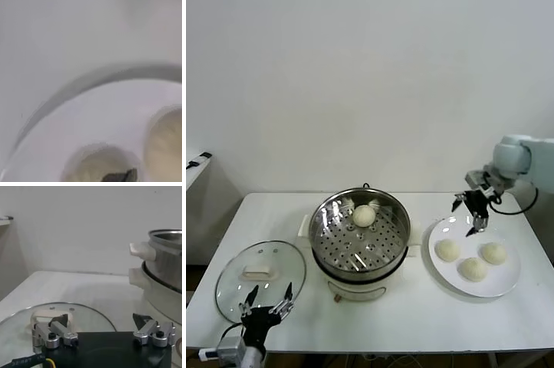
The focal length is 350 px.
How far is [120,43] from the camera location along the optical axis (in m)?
0.37

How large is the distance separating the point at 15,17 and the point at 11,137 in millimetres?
121

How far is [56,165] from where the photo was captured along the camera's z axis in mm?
365

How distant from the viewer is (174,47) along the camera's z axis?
36.2 cm

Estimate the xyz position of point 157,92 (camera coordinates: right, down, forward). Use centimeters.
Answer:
(6.7, 0.2, 34.8)

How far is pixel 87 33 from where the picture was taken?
1.234 ft

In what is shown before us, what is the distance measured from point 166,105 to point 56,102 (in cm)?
11.1

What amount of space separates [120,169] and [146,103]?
0.07 metres

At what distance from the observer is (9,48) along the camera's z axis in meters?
0.39

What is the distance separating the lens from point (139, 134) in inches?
13.97

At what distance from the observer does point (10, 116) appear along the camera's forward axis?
38.0 centimetres

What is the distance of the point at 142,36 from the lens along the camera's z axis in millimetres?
368

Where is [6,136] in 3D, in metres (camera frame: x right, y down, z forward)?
(-0.078, 0.045, 0.379)

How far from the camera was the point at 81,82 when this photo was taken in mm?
372

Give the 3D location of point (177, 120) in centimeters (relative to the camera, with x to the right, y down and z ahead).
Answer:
(8.7, 3.0, 34.9)
